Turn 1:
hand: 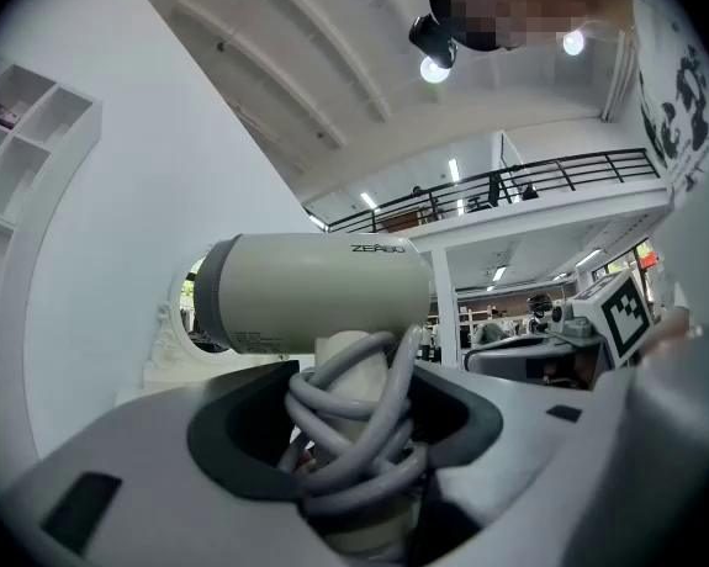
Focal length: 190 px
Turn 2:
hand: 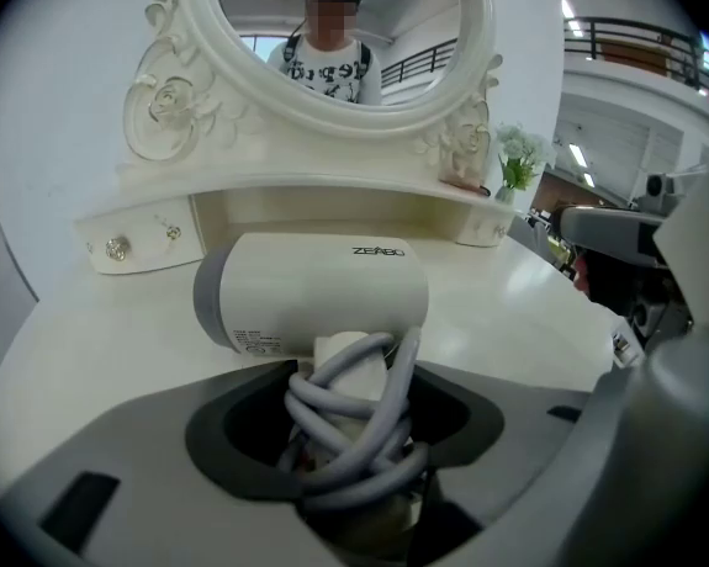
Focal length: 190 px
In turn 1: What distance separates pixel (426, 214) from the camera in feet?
10.7
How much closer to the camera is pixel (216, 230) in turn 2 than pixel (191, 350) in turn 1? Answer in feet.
1.8
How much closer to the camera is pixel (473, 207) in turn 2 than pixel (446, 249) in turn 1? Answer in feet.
8.1
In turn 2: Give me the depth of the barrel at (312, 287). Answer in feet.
0.3
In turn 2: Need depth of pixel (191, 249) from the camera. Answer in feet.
0.5
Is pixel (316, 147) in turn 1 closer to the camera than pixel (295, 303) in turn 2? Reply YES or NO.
NO
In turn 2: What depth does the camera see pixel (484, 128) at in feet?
0.9
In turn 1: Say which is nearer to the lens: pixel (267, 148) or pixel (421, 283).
pixel (421, 283)
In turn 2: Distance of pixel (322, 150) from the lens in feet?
0.8
